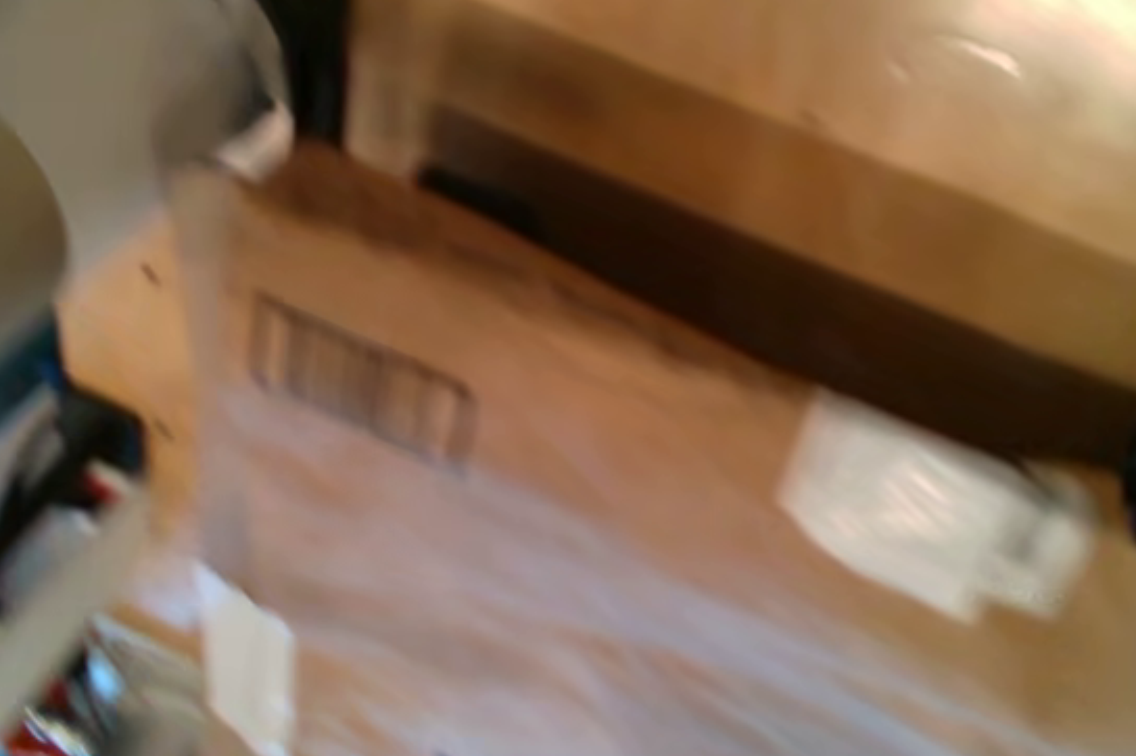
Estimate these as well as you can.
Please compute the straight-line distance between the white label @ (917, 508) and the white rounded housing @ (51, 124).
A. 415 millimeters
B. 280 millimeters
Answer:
B. 280 millimeters
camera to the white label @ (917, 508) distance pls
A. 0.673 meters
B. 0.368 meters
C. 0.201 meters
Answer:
B. 0.368 meters
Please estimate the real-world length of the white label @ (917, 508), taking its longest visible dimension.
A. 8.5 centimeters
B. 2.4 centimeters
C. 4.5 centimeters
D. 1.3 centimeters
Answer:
A. 8.5 centimeters
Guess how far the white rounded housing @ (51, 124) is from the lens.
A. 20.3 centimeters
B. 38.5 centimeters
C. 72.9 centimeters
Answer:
B. 38.5 centimeters
